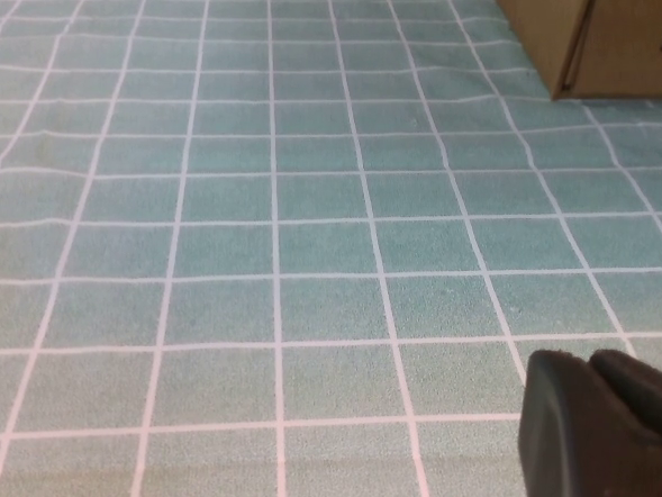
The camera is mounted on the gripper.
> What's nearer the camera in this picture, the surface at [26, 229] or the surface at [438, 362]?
The surface at [438, 362]
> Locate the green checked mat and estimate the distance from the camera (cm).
[246, 262], 30.7 cm
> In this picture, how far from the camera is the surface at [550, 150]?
38.6 cm
